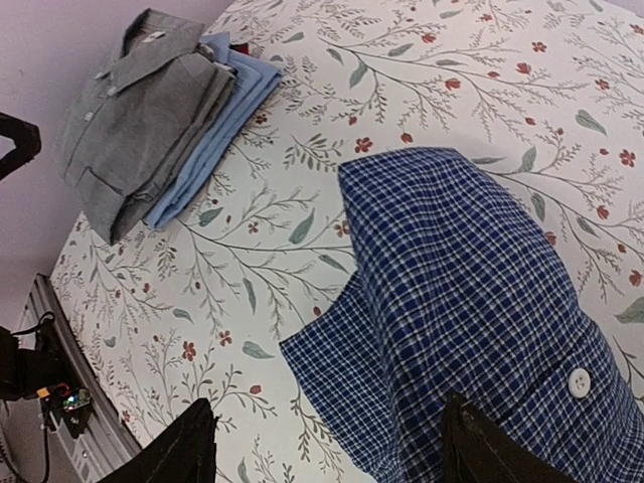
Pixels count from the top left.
[request] how much farther is pixel <376, 25> compared to pixel <429, 191>
A. 3.3 inches
B. 13.6 inches
C. 6.7 inches
[reply] C. 6.7 inches
[request] camera to pixel <542, 435> distance pls
A. 8.3 inches
B. 15.4 inches
C. 4.5 inches
[reply] C. 4.5 inches
[request] what is distance between pixel <318, 379> and pixel <302, 153>
A. 8.0 inches
B. 4.0 inches
[reply] A. 8.0 inches
[request] Please give distance of pixel <376, 25> from pixel <429, 191>.
A. 5.0 inches
B. 52.7 inches
C. 11.0 inches
D. 24.1 inches
[reply] C. 11.0 inches
[request] Estimate the distance that separates pixel <74, 235> and pixel <199, 305>.
A. 26.2 inches
B. 12.6 inches
C. 6.1 inches
D. 2.9 inches
[reply] B. 12.6 inches
[request] From the camera, how far is pixel <318, 379>?
A. 15.2 inches
B. 8.4 inches
C. 27.6 inches
[reply] B. 8.4 inches
[request] Find which of pixel <74, 235> and pixel <199, 305> lies farther from the camera.
A. pixel <74, 235>
B. pixel <199, 305>
[reply] A. pixel <74, 235>
